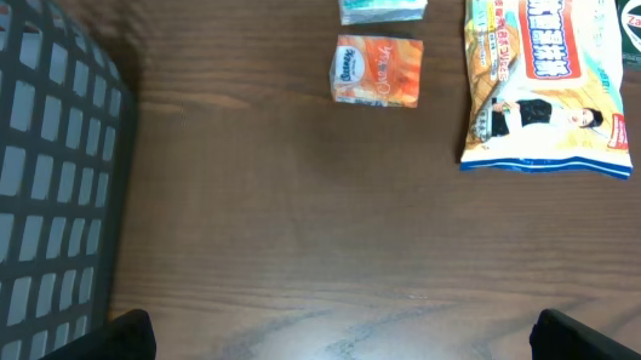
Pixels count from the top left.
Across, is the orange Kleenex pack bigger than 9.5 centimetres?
No.
